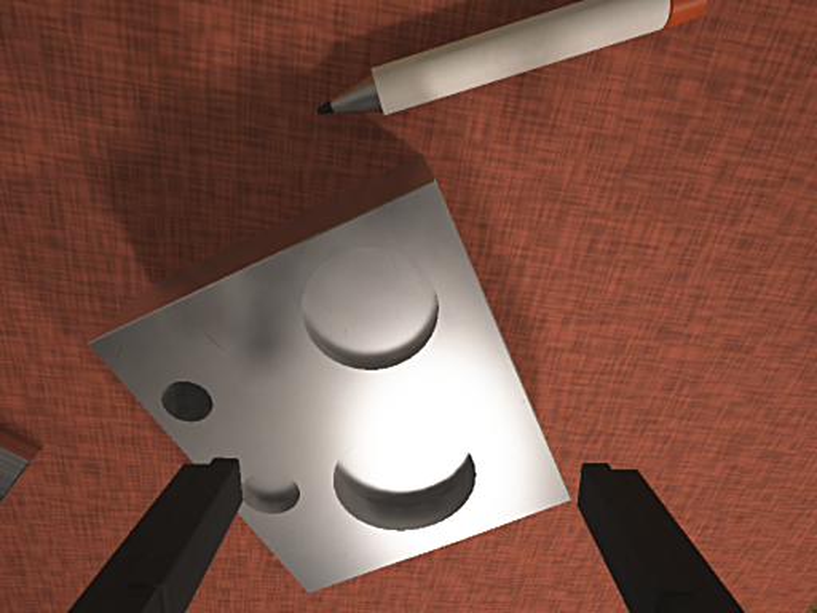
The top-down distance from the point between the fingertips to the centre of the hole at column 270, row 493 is 5.8 cm.
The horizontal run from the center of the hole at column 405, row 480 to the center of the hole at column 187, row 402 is 7.5 cm.
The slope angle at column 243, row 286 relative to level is 0°.
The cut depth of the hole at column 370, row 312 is 0.4 cm.
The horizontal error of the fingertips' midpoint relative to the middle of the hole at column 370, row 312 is 3.3 cm.
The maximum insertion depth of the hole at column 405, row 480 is 1.1 cm.
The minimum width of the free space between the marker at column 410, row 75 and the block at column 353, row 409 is 1.5 cm.
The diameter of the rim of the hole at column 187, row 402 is 1.5 cm.
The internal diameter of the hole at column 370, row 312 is 3.9 cm.
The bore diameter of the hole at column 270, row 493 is 2.0 cm.
